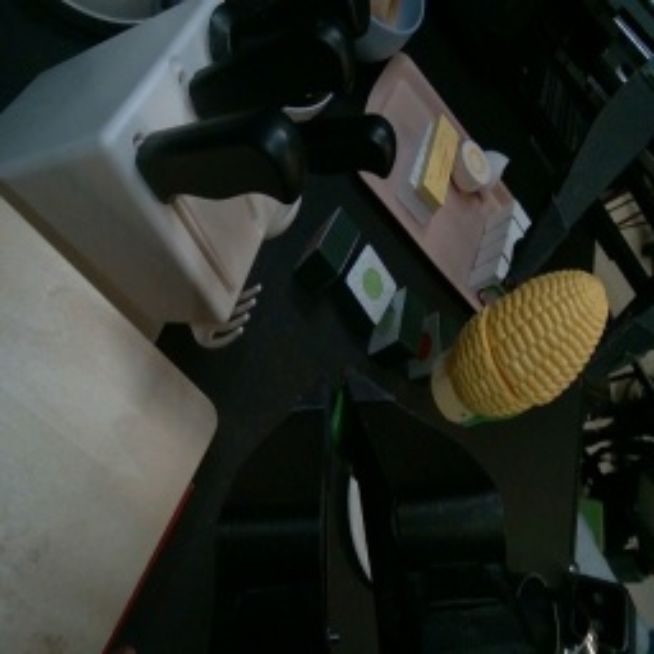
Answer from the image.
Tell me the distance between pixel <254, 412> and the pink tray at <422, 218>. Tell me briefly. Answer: 20.8 cm or so.
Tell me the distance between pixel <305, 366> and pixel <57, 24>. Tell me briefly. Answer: 21.9 cm or so.
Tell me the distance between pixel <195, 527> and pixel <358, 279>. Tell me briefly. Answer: 16.3 cm or so.
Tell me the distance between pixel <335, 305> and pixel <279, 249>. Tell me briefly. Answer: 5.3 cm or so.
